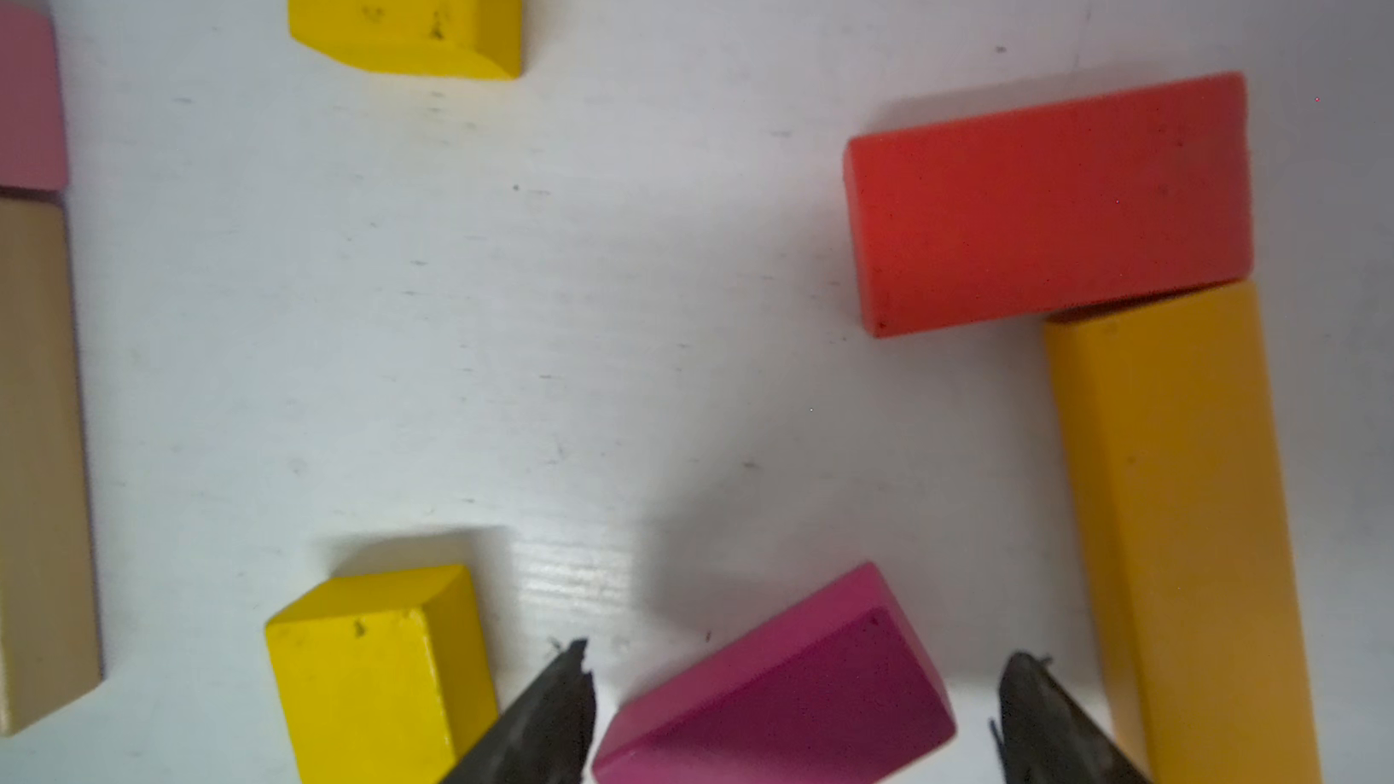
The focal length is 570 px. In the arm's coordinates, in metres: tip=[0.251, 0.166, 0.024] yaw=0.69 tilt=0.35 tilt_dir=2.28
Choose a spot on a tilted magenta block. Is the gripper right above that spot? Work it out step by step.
Tilted magenta block: pixel (774, 723)
Spot straight below the gripper: (807, 687)
Gap right in the picture: about -0.005 m
Gap up in the picture: about -0.006 m
Picture right, in the arm's axes = (cos(yaw), sin(yaw)) = (cos(0.69), sin(0.69)) = (0.771, 0.637)
Picture up, in the arm's axes = (-sin(yaw), cos(yaw)) = (-0.637, 0.771)
Move = gap right * picture right + gap up * picture up = -0.005 * (0.771, 0.637) + (-0.006) * (-0.637, 0.771) = (0.000, -0.008) m
New position = tip + move = (0.251, 0.166) + (0.000, -0.008) = (0.251, 0.158) m
Length of the move = sqrt(0.000^2 + (-0.008)^2) = 0.008 m
Lined up (within 0.02 m)? 0.008 < 0.02, so yes
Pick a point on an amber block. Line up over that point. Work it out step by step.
Amber block: pixel (1187, 548)
Spot straight below the gripper: (807, 687)
Gap right in the picture: about 0.063 m
Gap up in the picture: about 0.022 m
Picture right, in the arm's axes = (cos(yaw), sin(yaw)) = (cos(0.69), sin(0.69)) = (0.771, 0.637)
Picture up, in the arm's axes = (-sin(yaw), cos(yaw)) = (-0.637, 0.771)
Move = gap right * picture right + gap up * picture up = 0.063 * (0.771, 0.637) + 0.022 * (-0.637, 0.771) = (0.035, 0.057) m
New position = tip + move = (0.251, 0.166) + (0.035, 0.057) = (0.286, 0.223) m
Length of the move = sqrt(0.035^2 + 0.057^2) = 0.067 m
Lined up before the move (within 0.02 m)? 0.067 >= 0.02, so no
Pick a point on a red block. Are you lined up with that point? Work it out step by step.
Red block: pixel (1048, 203)
Spot straight below the gripper: (807, 687)
Gap right in the picture: about 0.038 m
Gap up in the picture: about 0.074 m
Picture right, in the arm's axes = (cos(yaw), sin(yaw)) = (cos(0.69), sin(0.69)) = (0.771, 0.637)
Picture up, in the arm's axes = (-sin(yaw), cos(yaw)) = (-0.637, 0.771)
Move = gap right * picture right + gap up * picture up = 0.038 * (0.771, 0.637) + 0.074 * (-0.637, 0.771) = (-0.018, 0.081) m
New position = tip + move = (0.251, 0.166) + (-0.018, 0.081) = (0.233, 0.247) m
Length of the move = sqrt((-0.018)^2 + 0.081^2) = 0.083 m
Lined up (within 0.02 m)? 0.083 >= 0.02, so no
